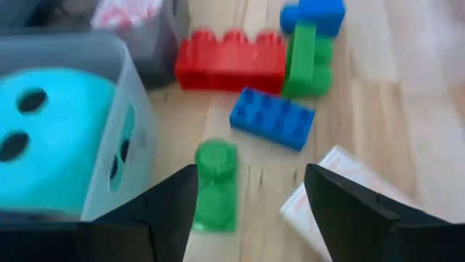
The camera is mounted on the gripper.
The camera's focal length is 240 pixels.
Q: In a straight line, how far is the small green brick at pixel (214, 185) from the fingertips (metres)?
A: 0.066m.
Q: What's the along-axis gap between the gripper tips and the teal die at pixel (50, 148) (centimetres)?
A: 1.1cm.
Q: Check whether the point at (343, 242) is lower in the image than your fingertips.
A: Yes.
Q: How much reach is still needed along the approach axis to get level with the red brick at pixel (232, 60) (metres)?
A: 0.118m.
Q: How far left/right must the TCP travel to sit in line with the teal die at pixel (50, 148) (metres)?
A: 0.103m left.
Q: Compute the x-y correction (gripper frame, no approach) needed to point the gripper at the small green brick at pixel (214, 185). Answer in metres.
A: 0.024m left; 0.037m down.
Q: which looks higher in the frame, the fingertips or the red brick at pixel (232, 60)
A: The red brick at pixel (232, 60).
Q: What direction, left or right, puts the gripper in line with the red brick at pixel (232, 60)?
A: Left.
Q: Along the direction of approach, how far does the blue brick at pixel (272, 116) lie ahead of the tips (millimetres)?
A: 89mm.
